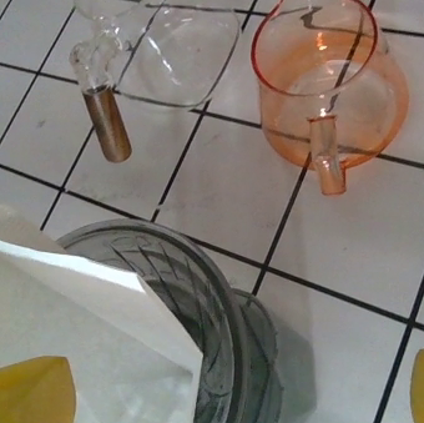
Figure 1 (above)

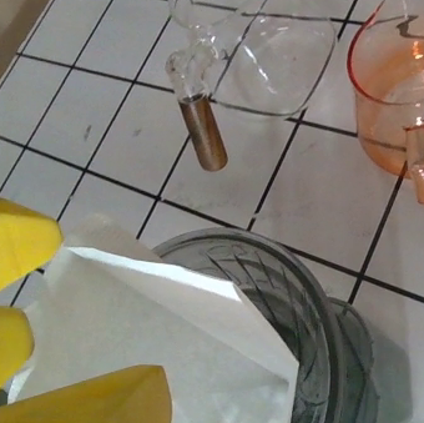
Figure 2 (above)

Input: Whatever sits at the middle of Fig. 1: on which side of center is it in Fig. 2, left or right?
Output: right
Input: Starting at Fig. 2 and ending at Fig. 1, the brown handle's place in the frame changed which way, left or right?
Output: left
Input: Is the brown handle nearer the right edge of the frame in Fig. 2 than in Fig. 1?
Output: yes
